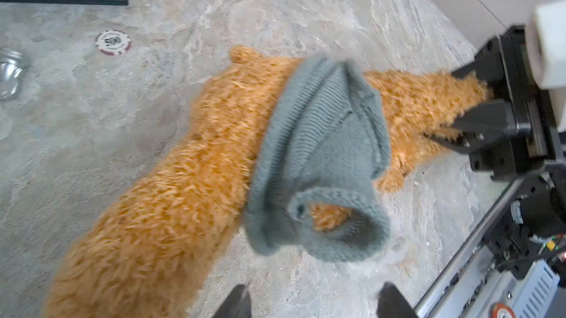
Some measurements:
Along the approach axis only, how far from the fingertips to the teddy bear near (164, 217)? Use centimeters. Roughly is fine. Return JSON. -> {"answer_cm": 4}
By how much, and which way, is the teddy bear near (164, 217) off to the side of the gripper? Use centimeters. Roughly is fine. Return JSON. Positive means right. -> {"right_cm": -7}
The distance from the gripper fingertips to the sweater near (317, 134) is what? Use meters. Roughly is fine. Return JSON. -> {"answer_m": 0.08}
